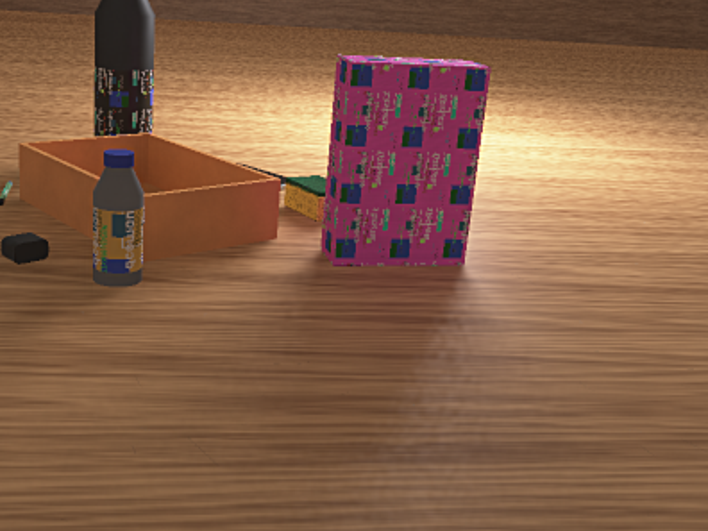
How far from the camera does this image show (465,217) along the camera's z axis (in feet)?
3.580

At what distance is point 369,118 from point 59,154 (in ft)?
1.511

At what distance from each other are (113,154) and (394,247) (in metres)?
0.342

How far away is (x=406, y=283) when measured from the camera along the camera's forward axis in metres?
1.034

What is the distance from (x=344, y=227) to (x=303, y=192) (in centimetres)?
21.3

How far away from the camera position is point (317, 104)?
7.128 ft

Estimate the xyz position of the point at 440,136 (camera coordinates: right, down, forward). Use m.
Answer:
(0.095, -0.143, 1.050)

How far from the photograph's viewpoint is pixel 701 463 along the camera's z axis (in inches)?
28.08

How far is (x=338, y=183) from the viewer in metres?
1.042

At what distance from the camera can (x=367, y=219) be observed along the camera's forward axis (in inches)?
41.66

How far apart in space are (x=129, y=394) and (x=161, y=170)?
0.636 meters

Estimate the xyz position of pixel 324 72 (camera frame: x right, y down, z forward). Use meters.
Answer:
(-0.088, -0.570, 2.759)

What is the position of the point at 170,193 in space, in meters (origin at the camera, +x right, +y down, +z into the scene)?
(-0.202, -0.079, 1.018)

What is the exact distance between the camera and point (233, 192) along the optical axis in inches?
42.46

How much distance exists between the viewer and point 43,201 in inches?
45.70

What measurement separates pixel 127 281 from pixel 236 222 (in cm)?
19.2

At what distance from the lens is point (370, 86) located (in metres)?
1.009
